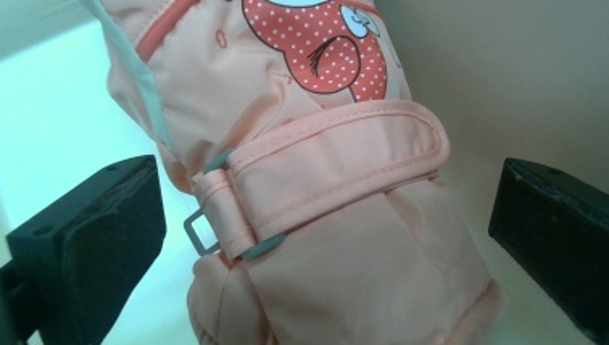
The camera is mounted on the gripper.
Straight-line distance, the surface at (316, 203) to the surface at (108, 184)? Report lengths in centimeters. Roughly 4.5 centimeters.
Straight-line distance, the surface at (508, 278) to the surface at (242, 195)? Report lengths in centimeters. Roughly 14.8 centimeters.
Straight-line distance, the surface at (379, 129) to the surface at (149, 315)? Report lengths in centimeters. Roughly 14.4 centimeters.
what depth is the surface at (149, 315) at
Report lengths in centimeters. About 16.5 centimeters.
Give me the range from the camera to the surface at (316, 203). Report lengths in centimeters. I'd say 7.8 centimeters.
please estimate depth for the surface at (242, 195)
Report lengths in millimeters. Roughly 81 millimeters from the viewpoint.
